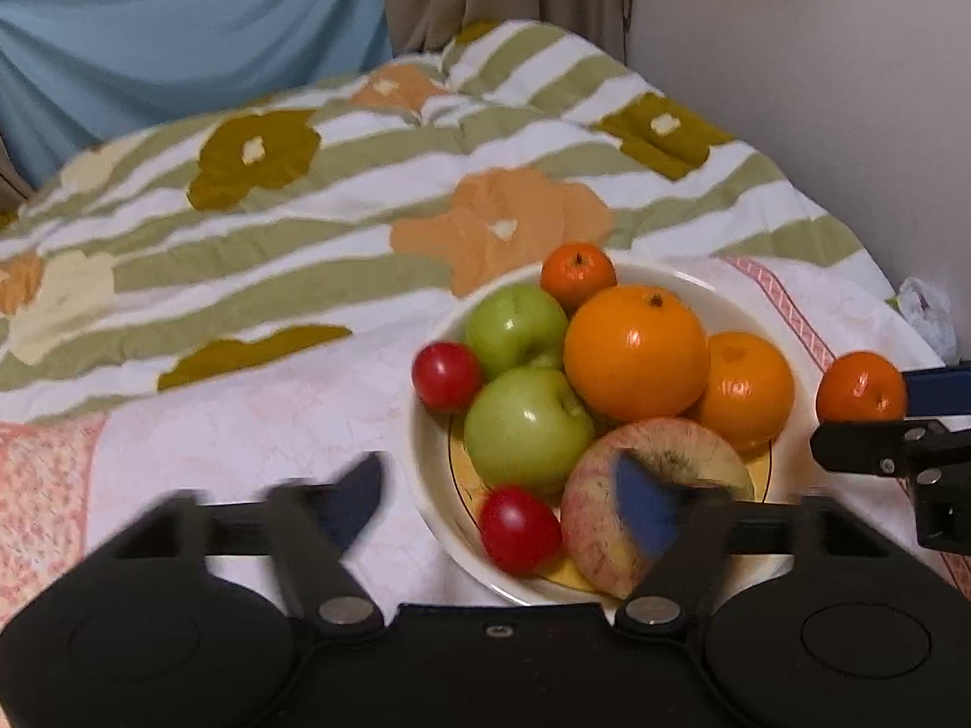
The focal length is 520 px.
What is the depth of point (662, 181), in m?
0.701
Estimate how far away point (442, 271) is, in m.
0.602
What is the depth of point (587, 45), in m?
0.919
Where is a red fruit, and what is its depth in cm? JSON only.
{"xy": [445, 370], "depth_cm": 22.4}
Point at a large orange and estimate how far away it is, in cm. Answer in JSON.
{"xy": [634, 347], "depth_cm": 19.3}
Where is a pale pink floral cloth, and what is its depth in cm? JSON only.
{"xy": [325, 392], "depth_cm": 27.8}
